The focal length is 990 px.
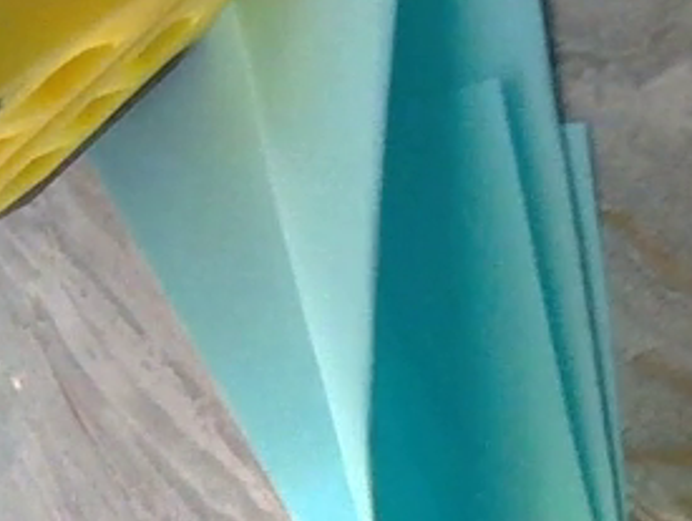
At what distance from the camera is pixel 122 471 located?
0.19 m

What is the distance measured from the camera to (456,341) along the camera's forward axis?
0.09 m

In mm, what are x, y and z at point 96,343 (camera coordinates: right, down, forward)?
(-47, 16, 189)

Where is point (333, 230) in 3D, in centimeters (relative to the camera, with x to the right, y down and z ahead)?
(-0.1, -0.3, 10.1)

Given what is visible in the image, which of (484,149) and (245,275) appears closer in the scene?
(484,149)

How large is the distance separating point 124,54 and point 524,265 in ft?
0.15

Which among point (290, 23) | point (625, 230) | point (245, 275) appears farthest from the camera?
point (245, 275)

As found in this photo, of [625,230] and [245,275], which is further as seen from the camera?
[245,275]

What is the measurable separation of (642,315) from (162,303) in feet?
0.32

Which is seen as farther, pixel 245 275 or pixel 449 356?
pixel 245 275

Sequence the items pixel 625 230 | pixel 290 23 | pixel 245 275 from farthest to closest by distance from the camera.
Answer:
1. pixel 245 275
2. pixel 290 23
3. pixel 625 230

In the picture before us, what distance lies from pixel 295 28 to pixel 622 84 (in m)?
0.04

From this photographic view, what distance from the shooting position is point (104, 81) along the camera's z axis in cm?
10.7

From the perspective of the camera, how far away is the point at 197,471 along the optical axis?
0.16 m

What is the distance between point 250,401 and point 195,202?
28 millimetres

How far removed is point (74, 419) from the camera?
21.4 cm

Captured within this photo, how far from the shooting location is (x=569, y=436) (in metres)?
0.08

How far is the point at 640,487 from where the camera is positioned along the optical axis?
78 mm

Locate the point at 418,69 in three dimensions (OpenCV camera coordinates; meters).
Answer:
(0.006, -0.017, 0.085)

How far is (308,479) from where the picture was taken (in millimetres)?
123

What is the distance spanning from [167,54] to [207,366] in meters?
0.05

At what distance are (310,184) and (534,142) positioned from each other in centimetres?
3.1

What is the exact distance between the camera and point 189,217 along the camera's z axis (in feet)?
0.45
